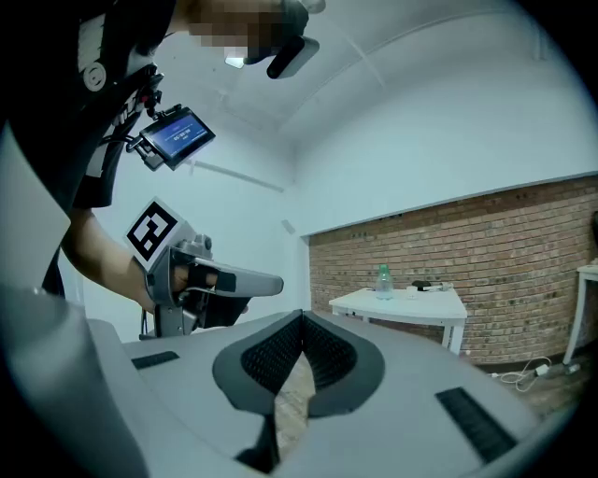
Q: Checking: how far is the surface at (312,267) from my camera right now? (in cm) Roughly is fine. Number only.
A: 192
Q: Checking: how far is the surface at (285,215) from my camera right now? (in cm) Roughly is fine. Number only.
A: 200
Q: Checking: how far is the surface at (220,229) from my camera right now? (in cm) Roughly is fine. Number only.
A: 142
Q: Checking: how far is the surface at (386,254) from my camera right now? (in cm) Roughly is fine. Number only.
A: 121
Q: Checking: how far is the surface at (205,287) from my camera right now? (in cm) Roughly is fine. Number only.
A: 12
